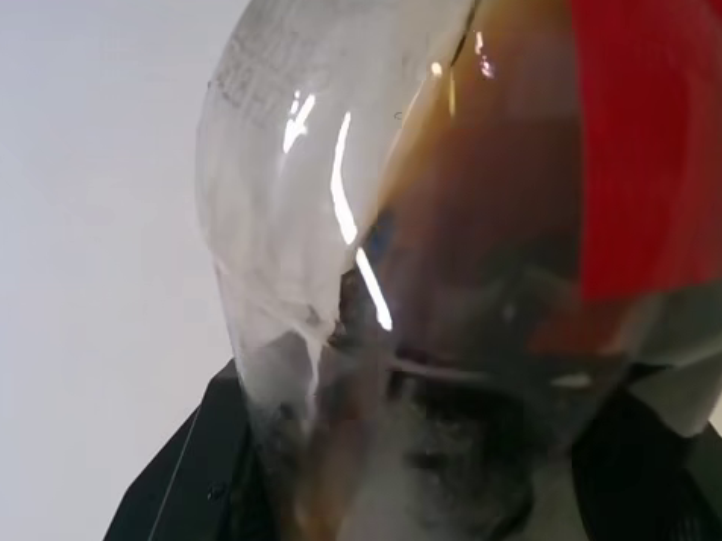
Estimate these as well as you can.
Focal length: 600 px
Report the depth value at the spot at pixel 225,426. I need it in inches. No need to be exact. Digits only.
3

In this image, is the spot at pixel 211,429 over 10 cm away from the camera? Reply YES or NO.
NO

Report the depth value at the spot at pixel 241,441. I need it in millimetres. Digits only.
70

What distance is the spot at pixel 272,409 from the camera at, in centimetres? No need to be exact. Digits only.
7

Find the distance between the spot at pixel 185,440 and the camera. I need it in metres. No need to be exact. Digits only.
0.07

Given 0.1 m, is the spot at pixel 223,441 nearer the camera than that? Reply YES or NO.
YES

